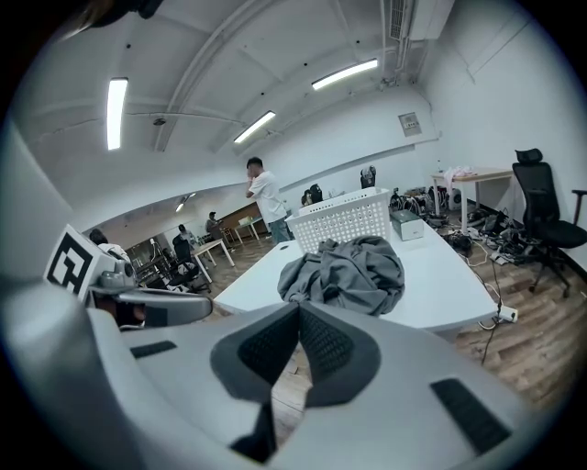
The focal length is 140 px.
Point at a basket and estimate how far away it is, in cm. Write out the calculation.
Location: (343, 218)
Edges: (290, 229), (388, 212)
Span in the image = √((388 - 290)² + (229 - 212)²) = 99 px
Physical span ≈ 30.3 cm
Distance = focal length · physical span / span in the image = 140 · 30.3 / 99 = 42.8 cm
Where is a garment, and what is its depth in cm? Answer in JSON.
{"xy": [280, 234], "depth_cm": 183.9}
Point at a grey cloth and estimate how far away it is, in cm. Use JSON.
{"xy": [358, 274], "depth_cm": 25.3}
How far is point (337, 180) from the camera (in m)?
3.59
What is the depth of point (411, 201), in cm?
192.3
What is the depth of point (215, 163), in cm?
346.0
